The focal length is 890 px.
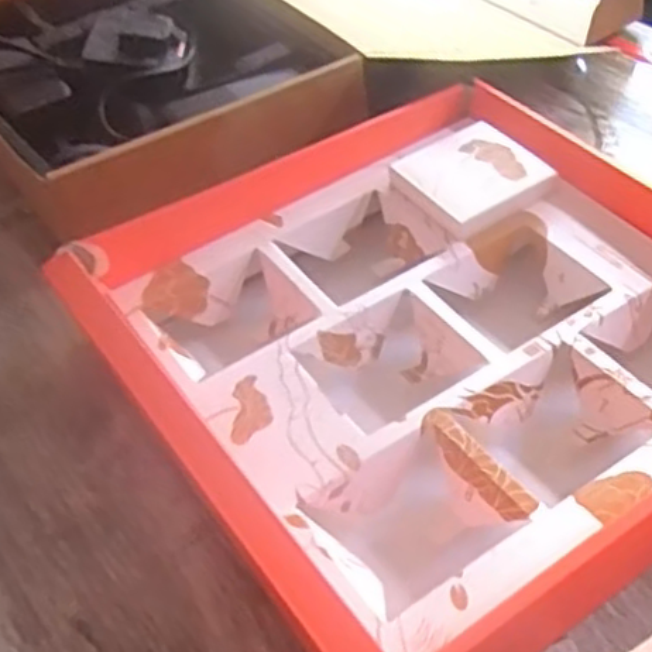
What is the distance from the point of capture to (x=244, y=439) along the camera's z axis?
0.500 m

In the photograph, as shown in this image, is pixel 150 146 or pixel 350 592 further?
pixel 150 146

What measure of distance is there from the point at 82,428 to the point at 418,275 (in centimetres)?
23.2

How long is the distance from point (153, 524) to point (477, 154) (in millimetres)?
336

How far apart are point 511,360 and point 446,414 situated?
2.25 inches

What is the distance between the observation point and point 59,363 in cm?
62.3

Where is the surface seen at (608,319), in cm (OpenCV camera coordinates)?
(17.3, -0.4, 52.4)

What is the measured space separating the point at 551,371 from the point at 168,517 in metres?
0.236

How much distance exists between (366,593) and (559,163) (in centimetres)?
35.0

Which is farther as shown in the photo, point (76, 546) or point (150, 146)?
point (150, 146)

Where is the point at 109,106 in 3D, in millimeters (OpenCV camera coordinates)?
(-165, -170, 742)

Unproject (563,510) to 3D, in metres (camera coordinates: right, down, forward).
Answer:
(0.118, 0.092, 0.424)

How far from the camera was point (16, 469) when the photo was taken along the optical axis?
558 millimetres

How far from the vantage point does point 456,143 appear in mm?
645

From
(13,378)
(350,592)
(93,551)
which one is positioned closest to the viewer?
(350,592)

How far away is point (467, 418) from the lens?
0.495 meters

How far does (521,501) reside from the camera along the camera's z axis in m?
0.432

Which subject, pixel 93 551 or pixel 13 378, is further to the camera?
pixel 13 378

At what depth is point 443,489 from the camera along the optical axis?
0.480 metres

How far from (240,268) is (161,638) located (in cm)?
25.8

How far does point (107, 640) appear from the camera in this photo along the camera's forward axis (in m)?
0.469

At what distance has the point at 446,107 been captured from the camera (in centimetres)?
68.9

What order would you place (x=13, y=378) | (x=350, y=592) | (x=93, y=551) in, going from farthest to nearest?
1. (x=13, y=378)
2. (x=93, y=551)
3. (x=350, y=592)
